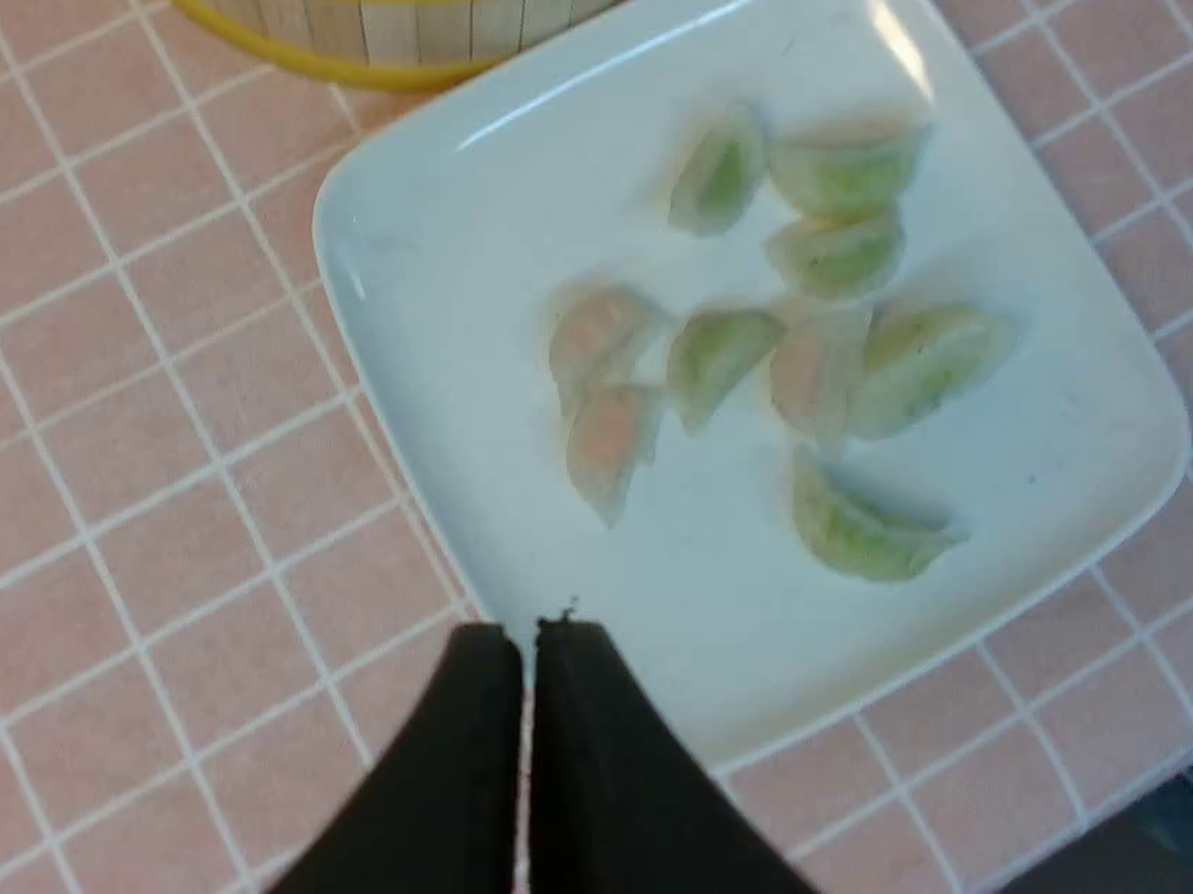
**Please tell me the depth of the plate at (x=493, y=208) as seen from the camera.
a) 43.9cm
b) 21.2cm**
a

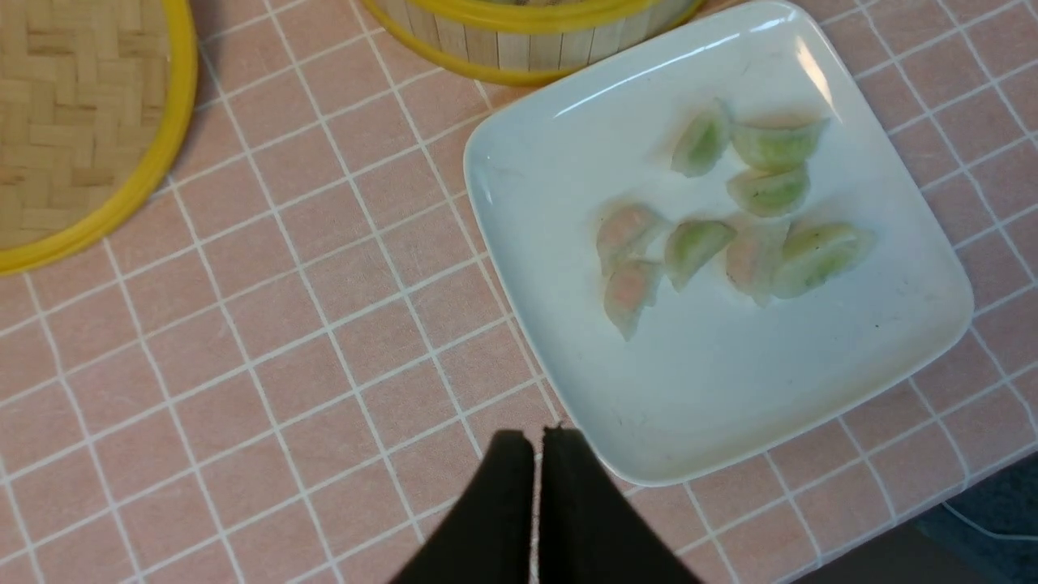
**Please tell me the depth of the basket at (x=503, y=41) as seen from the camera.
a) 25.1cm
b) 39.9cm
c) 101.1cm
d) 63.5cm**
b

